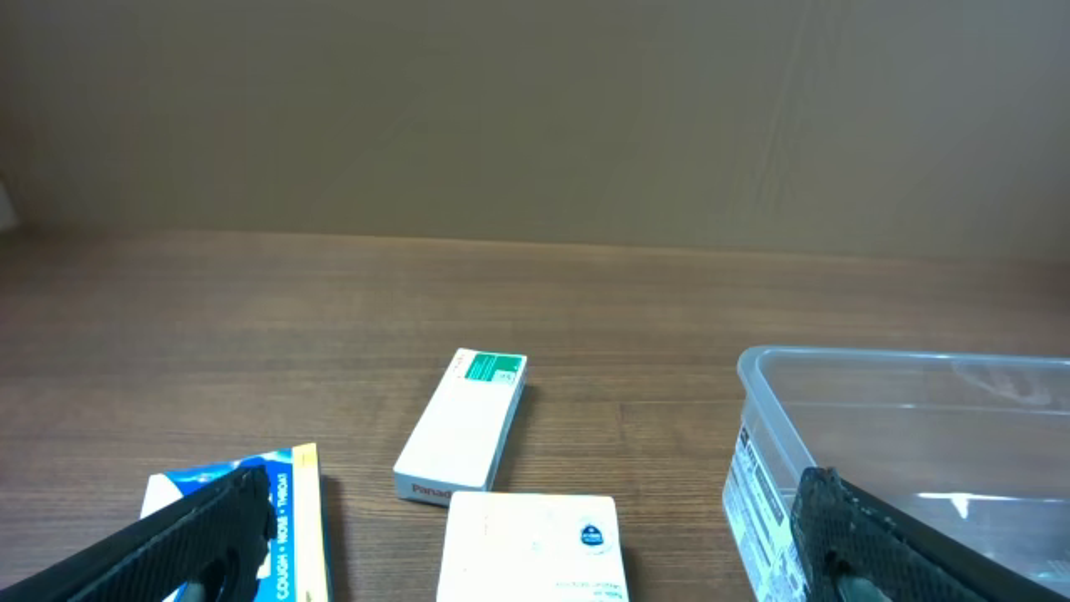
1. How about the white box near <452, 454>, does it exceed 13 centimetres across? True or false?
False.
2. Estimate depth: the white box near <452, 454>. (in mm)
Approximately 300 millimetres.
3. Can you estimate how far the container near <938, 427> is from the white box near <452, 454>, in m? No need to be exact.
Around 0.27 metres, point to point.
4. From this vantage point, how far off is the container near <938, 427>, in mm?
Approximately 297 millimetres.
